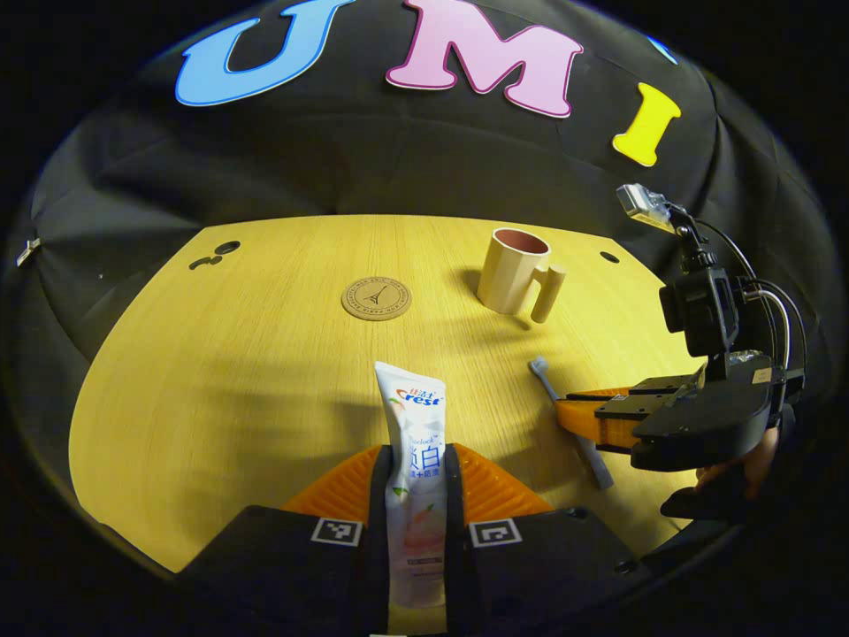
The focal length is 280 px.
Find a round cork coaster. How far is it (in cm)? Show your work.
Position in the image: (375, 297)
Edges: (341, 299), (410, 299)
Apparent span = 410 − 341 = 69 px
Real span ≈ 8.8 cm
Depth = focal length × real span ÷ apparent span = 280 × 8.8 ÷ 69 = 35.7 cm
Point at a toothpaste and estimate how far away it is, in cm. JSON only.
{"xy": [410, 392], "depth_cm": 14.4}
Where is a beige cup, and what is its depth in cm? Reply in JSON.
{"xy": [513, 275], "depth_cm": 31.6}
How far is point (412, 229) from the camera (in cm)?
50.9
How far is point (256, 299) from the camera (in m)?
0.33
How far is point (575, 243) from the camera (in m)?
0.56
